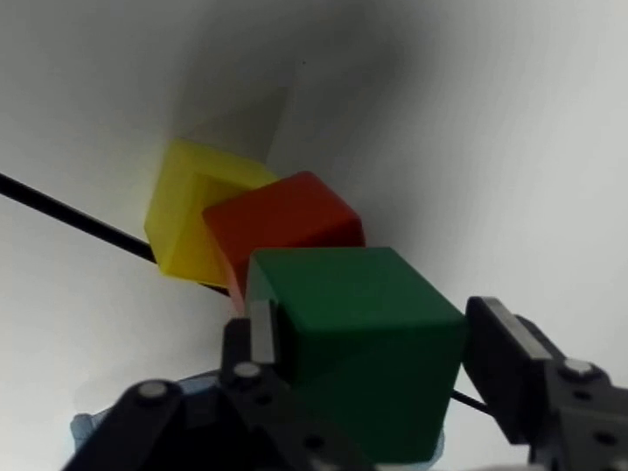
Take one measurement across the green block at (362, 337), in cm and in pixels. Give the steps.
Physical size ≈ 7.3 cm
Opposite edges: (267, 249), (444, 414)
Size in pixels = √((444 - 267)² + (414 - 249)²) = 242 px
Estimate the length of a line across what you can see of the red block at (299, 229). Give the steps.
Physical size ≈ 5.1 cm
Opposite edges: (220, 262), (350, 209)
Size in pixels = √((350 - 220)² + (262 - 209)²) = 140 px
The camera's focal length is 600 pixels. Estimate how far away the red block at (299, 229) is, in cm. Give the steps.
Depth = focal length · physical size / size in pixels = 600 · 5.1 / 140 = 21.9 cm
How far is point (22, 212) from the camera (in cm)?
28.1
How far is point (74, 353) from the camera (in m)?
0.33
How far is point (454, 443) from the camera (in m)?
0.46
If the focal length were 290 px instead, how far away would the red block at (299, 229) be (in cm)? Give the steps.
Depth = focal length · physical size / size in pixels = 290 · 5.1 / 140 = 10.6 cm
